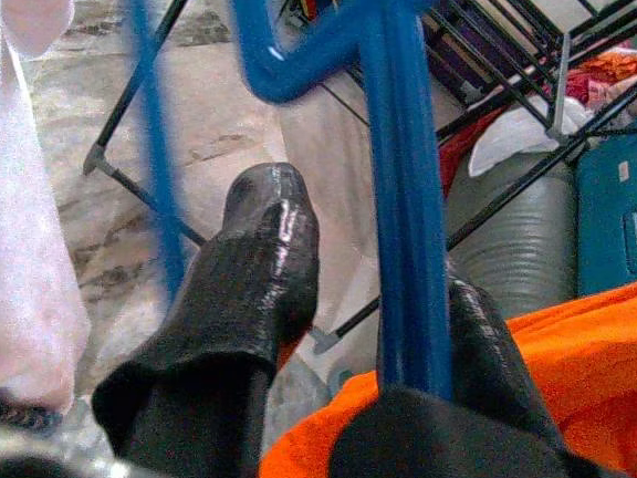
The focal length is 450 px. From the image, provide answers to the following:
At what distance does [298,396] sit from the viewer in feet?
2.627

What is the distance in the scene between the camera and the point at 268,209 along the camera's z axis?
0.073m

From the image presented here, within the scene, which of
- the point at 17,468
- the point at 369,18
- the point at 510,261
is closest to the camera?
the point at 17,468

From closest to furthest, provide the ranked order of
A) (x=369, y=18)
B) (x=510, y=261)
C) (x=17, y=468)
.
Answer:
(x=17, y=468) < (x=369, y=18) < (x=510, y=261)

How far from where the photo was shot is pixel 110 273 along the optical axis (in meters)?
0.733

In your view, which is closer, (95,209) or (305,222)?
(305,222)

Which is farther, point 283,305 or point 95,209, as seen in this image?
point 95,209

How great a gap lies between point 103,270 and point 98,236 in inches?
2.42

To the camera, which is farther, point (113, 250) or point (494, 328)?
point (113, 250)

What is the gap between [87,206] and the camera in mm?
758

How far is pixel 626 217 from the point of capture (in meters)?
0.659

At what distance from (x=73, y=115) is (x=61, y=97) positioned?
0.043 m

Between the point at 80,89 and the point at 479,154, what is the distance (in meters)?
0.798

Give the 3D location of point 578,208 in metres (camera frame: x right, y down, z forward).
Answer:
(0.429, -0.051, 0.750)

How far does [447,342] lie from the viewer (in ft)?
0.229

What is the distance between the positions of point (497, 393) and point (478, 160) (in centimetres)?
94.2

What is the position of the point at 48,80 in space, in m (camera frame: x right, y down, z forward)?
(-0.500, -0.294, 0.812)

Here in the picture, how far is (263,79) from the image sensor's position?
0.307ft

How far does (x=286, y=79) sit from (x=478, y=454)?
7.5cm

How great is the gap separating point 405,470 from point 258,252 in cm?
4.2

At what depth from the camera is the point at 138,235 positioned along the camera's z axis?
0.777 metres

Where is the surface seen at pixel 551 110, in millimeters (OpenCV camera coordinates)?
(374, -207, 725)

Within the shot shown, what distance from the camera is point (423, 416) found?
0.231 ft
